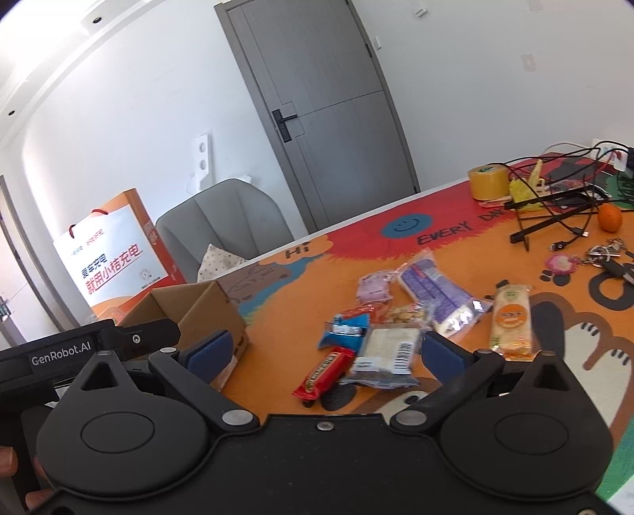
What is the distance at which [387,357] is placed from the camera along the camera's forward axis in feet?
0.795

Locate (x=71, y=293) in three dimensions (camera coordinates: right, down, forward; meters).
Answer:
(-2.400, 0.307, 2.022)

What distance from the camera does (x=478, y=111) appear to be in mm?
943

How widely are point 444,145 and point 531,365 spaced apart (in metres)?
1.580

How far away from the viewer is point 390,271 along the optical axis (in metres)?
0.371

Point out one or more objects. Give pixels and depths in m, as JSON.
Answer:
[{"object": "blue packet", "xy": [345, 329], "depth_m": 0.300}, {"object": "purple-labelled pack", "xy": [434, 289], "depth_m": 0.296}, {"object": "orange-labelled pack", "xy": [511, 317], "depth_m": 0.226}, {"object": "white barcoded pack", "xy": [388, 349], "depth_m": 0.252}, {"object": "red bar", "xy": [325, 370], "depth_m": 0.269}, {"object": "open cardboard box", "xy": [206, 305], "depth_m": 0.315}]

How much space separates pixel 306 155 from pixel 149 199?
3.922ft

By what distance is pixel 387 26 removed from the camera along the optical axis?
1245mm

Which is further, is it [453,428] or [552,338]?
[552,338]

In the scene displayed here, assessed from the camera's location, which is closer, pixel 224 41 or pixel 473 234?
pixel 473 234

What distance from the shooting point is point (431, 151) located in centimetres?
158.4

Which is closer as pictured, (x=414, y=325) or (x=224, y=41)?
(x=414, y=325)

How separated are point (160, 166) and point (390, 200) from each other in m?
1.692

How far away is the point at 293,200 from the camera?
6.653ft

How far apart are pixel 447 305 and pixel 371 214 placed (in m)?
0.389

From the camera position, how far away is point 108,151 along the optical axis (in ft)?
5.449

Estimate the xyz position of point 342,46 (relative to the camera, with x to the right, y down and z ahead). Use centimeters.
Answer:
(11.4, -143.9, 160.8)

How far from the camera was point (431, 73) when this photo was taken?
1132mm
